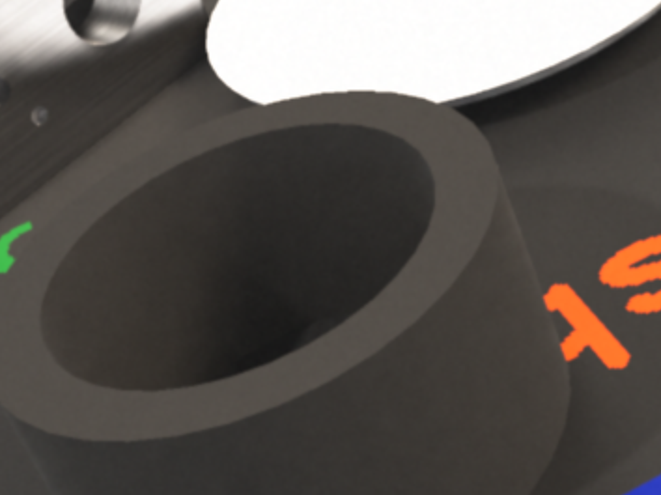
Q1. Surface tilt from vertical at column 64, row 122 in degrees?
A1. 0

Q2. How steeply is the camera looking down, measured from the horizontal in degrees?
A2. 33

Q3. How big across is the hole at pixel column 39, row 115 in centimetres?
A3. 0.5

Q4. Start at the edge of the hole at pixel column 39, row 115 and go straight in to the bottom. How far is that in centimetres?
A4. 0.4

